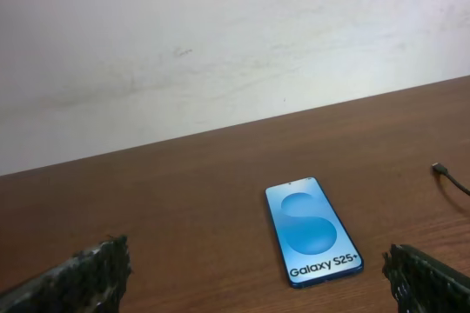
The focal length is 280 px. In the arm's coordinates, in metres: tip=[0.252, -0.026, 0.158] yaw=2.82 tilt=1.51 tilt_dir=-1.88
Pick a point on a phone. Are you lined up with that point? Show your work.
Phone: pixel (321, 256)
Spot straight below the gripper: below the image
Gap right in the image ≈ 0.031 m
Gap up in the image ≈ 0.132 m
Image right, in the arm's axes = (cos(yaw), sin(yaw)) = (cos(2.82), sin(2.82)) = (-0.949, 0.316)
Image up, in the arm's axes = (-sin(yaw), cos(yaw)) = (-0.316, -0.949)
Move = gap right × image right + gap up × image up = 0.031 × (-0.949, 0.316) + 0.132 × (-0.316, -0.949) = (-0.071, -0.115) m
New position = tip + move = (0.252, -0.026) + (-0.071, -0.115) = (0.181, -0.141) m
Distance to move = √((-0.071)² + (-0.115)²) = 0.135 m
Lined up (within 0.02 m)? 0.135 ≥ 0.02, so no
